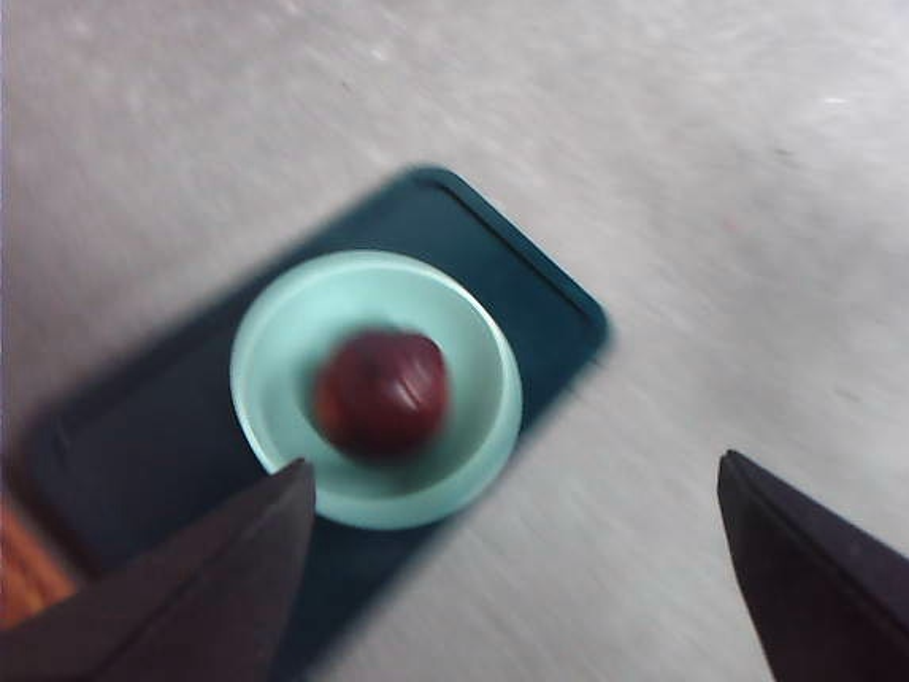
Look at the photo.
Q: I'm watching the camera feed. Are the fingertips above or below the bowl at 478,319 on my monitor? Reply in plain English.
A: In the photo, the fingertips are below the bowl at 478,319.
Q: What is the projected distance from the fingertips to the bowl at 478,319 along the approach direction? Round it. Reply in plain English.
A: Looking down the gripper's axis, the fingertips are behind the bowl at 478,319 by 22 cm.
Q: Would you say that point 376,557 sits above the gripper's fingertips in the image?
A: Nope.
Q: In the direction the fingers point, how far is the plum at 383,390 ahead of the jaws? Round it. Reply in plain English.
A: The approach depth from the fingertips to the plum at 383,390 is about 18 cm.
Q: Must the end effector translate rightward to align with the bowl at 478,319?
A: Nope.
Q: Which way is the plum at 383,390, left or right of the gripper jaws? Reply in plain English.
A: In the photo, the plum at 383,390 is found to the left of the gripper.
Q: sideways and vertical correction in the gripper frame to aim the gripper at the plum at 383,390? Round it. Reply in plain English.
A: The alignment correction needed for the plum at 383,390 in the gripper's frame is 6 cm left and 8 cm down.
